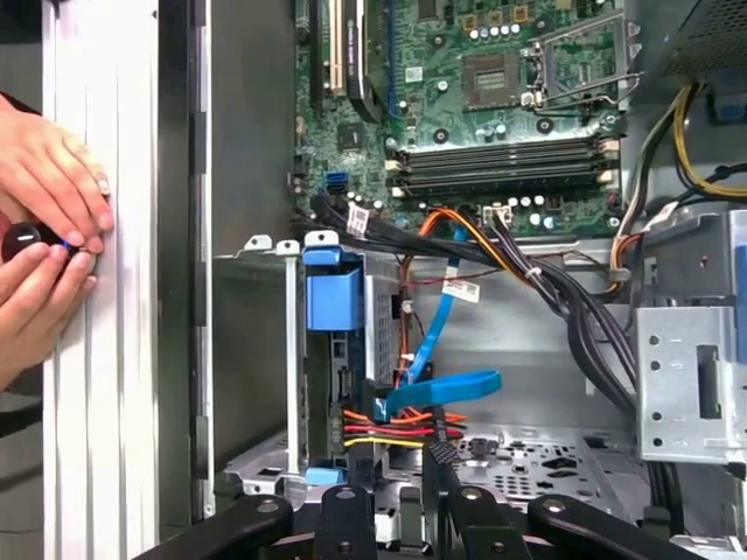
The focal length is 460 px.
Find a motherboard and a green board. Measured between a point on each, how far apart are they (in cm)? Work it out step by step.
Motherboard: at (479, 107), depth ~ 34.5 cm
Green board: at (439, 57), depth ~ 35.7 cm
Offset in the image plane ~ 5.2 cm
Depth offset = 35.7 - 34.5 = 1.2 cm
Distance = sqrt(offset in the image plane**2 + depth offset**2) = sqrt(5.2**2 + 1.2**2) = 5.3 cm
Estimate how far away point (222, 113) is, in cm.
25.9
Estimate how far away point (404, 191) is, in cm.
34.1
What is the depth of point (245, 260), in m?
0.257
